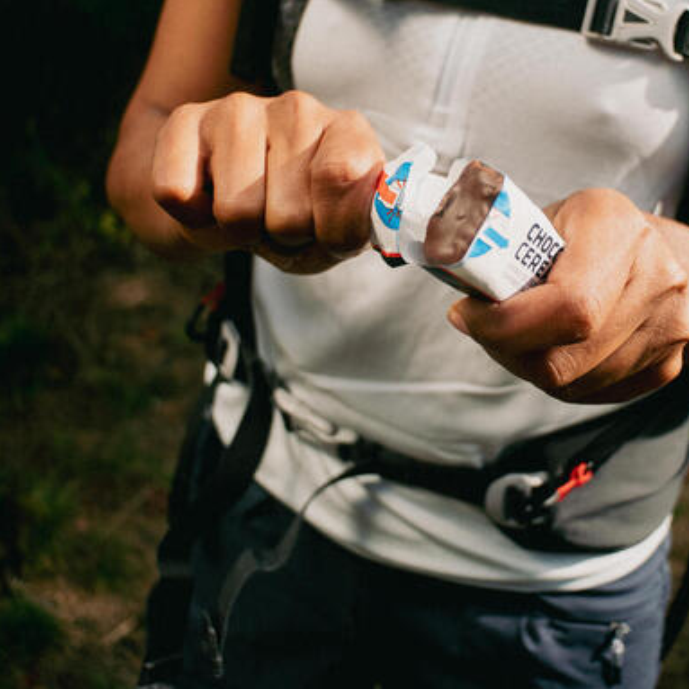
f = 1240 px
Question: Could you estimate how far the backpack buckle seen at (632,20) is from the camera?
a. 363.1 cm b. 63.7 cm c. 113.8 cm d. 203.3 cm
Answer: b

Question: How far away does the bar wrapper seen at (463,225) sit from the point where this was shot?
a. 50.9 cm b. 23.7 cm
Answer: a

